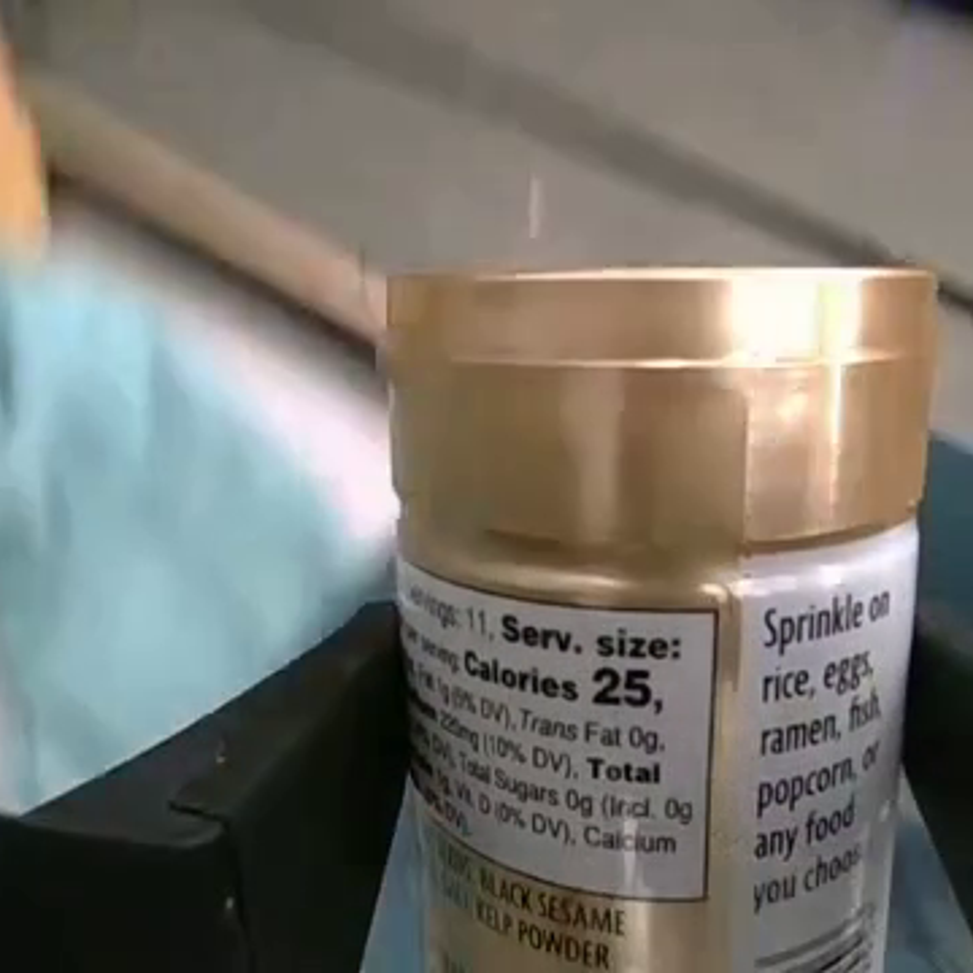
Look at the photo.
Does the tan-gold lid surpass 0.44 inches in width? yes
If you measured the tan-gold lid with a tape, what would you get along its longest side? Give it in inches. 2.1 inches.
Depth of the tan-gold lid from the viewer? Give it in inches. I'd estimate 2.9 inches.
